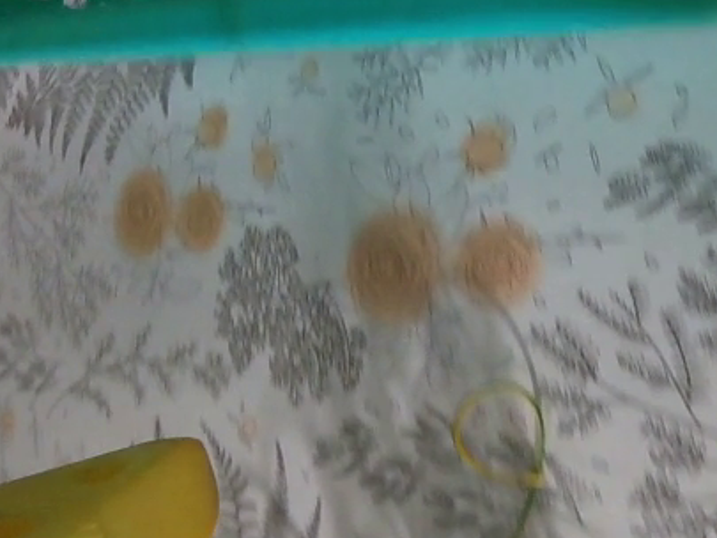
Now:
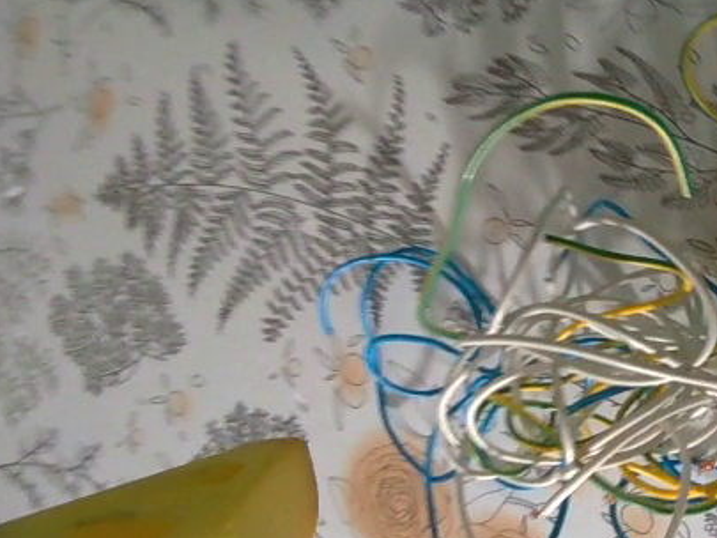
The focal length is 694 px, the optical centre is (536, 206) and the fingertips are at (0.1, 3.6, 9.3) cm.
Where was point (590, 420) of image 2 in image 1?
out of view
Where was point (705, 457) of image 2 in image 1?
out of view
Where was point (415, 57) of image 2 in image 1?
[287, 425]
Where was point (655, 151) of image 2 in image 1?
[468, 495]
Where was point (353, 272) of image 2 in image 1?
out of view
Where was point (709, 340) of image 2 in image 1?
out of view
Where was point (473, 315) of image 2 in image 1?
out of view
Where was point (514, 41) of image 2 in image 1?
[354, 407]
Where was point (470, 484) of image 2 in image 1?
out of view
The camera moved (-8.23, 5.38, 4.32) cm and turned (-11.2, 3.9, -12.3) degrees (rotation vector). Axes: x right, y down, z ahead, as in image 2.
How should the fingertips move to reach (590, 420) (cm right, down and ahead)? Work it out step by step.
In image 1: out of view, so can't triangulate
Estimated depth ≈ 17.2 cm
Right of the camera = (x − centre x) × depth ÷ focal length = (590 − 536) × 17.2 ÷ 694 = 1.3 cm
Down from the camera = (y − centre y) × depth ÷ focal length = (420 − 206) × 17.2 ÷ 694 = 5.3 cm
From the fingertips = (right, down, depth) − fingertips = (1.3, 5.3, 17.2) − (0.1, 3.6, 9.3) = (1.2, 1.7, 7.9) cm
Between the fingers? no
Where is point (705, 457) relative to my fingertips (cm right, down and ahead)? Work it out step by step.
In image 1: out of view, so can't triangulate
Estimated depth ≈ 15.9 cm
Right of the camera = (x − centre x) × depth ÷ focal length = (705 − 536) × 15.9 ÷ 694 = 3.9 cm
Down from the camera = (y − centre y) × depth ÷ focal length = (457 − 206) × 15.9 ÷ 694 = 5.8 cm
From the fingertips = (right, down, depth) − fingertips = (3.9, 5.8, 15.9) − (0.1, 3.6, 9.3) = (3.8, 2.2, 6.6) cm
Between the fingers? no
